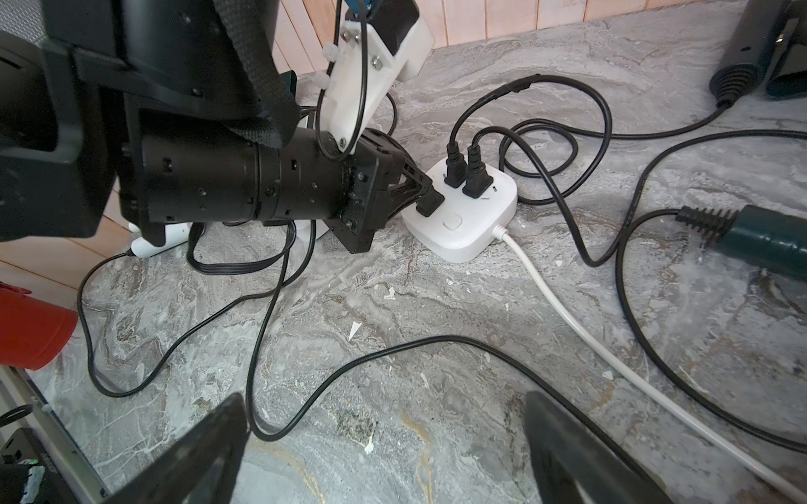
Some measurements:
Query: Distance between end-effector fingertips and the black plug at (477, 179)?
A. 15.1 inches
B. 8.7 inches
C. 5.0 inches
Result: B
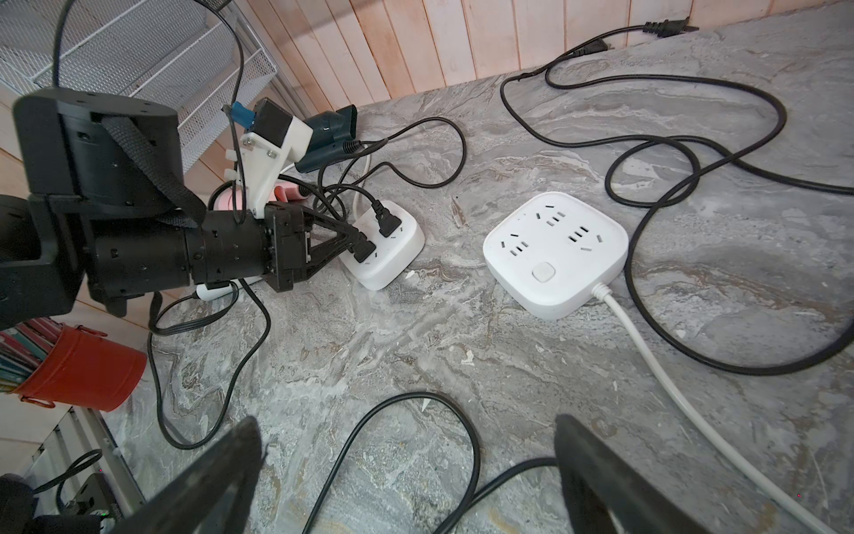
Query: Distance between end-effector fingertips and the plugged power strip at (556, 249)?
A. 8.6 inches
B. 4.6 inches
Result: A
